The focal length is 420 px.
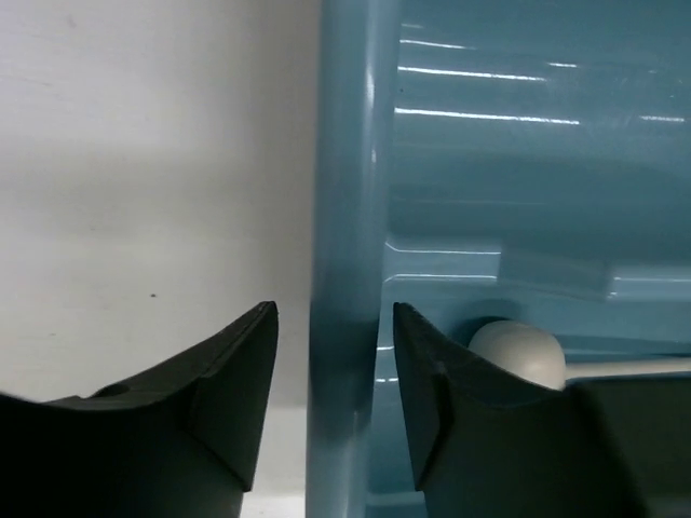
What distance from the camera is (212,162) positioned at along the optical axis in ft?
0.625

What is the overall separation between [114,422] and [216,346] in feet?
0.168

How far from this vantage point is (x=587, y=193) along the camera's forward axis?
0.683 feet

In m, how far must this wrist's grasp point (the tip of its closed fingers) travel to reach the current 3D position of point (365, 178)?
0.049

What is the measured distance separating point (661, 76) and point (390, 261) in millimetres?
153

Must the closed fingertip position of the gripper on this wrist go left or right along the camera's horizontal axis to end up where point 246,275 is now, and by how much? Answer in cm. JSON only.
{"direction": "left", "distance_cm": 4.4}

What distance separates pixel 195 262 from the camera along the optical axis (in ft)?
0.663

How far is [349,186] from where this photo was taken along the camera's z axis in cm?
12.5

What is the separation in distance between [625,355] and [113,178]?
279 mm

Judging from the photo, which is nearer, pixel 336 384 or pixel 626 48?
pixel 336 384

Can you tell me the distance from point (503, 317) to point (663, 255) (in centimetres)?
9.2

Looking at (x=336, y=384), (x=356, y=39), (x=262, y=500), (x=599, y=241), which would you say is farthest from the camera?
(x=262, y=500)

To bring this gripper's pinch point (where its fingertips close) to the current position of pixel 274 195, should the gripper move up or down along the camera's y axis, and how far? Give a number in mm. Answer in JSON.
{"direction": "up", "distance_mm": 49}

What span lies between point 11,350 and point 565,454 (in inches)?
9.71

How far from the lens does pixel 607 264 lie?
0.219 meters

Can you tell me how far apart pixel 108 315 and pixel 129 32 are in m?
0.127

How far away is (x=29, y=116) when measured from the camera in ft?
0.577

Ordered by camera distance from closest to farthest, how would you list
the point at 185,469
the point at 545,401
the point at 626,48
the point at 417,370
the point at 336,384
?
the point at 545,401, the point at 185,469, the point at 417,370, the point at 336,384, the point at 626,48

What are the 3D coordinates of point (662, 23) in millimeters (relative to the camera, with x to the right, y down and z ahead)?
(138, -106, 184)

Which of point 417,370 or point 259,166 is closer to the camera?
point 417,370

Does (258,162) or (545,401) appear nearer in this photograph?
(545,401)

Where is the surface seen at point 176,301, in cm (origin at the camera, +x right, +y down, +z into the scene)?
(-8.4, 1.8, 20.6)

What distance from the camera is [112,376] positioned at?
0.212 metres

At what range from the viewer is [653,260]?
0.222 metres

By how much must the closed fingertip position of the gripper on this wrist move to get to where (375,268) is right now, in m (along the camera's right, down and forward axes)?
(0.014, -0.015, -0.017)

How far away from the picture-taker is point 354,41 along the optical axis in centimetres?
11.6

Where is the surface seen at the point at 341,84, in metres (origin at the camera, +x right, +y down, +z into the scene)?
(-0.002, -0.051, 0.119)
